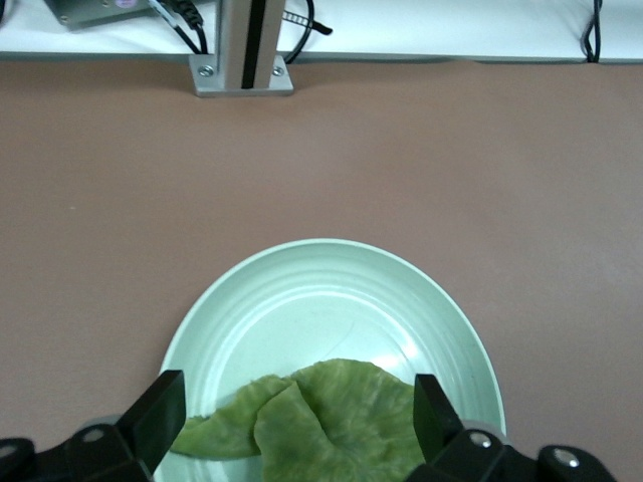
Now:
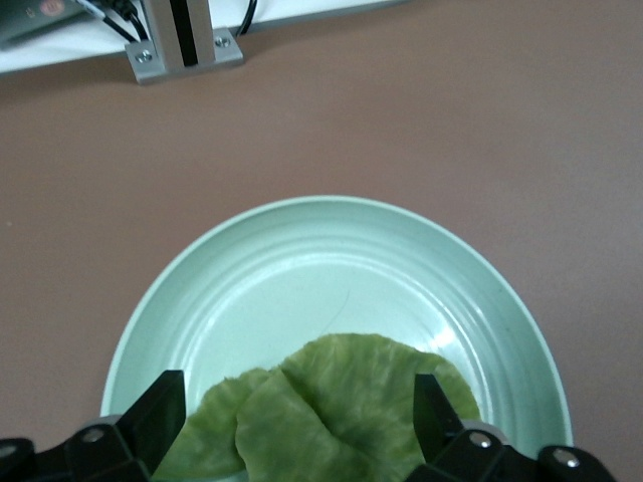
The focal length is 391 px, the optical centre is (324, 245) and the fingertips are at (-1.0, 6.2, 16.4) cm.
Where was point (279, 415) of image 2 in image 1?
[291, 418]
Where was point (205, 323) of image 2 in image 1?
[237, 332]
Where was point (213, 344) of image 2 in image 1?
[242, 351]
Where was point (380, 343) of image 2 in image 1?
[372, 371]
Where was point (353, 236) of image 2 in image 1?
[364, 276]
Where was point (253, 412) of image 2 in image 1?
[271, 412]
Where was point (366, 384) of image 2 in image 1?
[357, 402]
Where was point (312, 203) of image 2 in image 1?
[334, 244]
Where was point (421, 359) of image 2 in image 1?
[402, 389]
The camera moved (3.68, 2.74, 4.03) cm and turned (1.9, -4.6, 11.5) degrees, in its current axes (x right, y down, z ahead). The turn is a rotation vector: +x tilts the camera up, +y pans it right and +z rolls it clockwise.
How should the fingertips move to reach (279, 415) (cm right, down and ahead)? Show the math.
In image 1: (291, 418)
Lens distortion: small
With the camera's turn undone = (291, 418) rotated by (-1.9, 4.6, -11.5) degrees = (359, 434)
Shift in x = 359 - 279 = 80 px
Pixels from centre = 359 - 324 = 35 px
Depth = (focal length * move right - pixels from centre * move ahead) / shift = (391 * 3.68 - 35 * 4.03) / 80 = (1438.88 - 141.05) / 80 = 1297.83 / 80 = 16.2 cm
Right of the camera = (x - centre x) * depth / focal length = (279 - 324) * 16.2 / 391 = -1.9 cm
Down from the camera = (y - centre y) * depth / focal length = (415 - 245) * 16.2 / 391 = 7.0 cm
From the fingertips = (right, down, depth) - fingertips = (-1.9, 7.0, 16.2) - (-1.0, 6.2, 16.4) = (-0.9, 0.8, -0.2) cm
Between the fingers? yes
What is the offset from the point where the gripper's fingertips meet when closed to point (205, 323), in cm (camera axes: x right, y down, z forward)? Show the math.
In image 1: (237, 332)
Lens distortion: small
With the camera's turn undone = (237, 332) rotated by (-1.9, 4.6, -11.5) degrees = (289, 357)
Shift in x = 289 - 205 = 84 px
Pixels from centre = 289 - 324 = -35 px
Depth = (focal length * move right - pixels from centre * move ahead) / shift = (391 * 3.68 - (-35) * 4.03) / 84 = (1438.88 - (-141.05)) / 84 = 1579.93 / 84 = 18.8 cm
Right of the camera = (x - centre x) * depth / focal length = (205 - 324) * 18.8 / 391 = -5.7 cm
Down from the camera = (y - centre y) * depth / focal length = (323 - 245) * 18.8 / 391 = 3.8 cm
From the fingertips = (right, down, depth) - fingertips = (-5.7, 3.8, 18.8) - (-1.0, 6.2, 16.4) = (-4.7, -2.4, 2.4) cm
Between the fingers? no
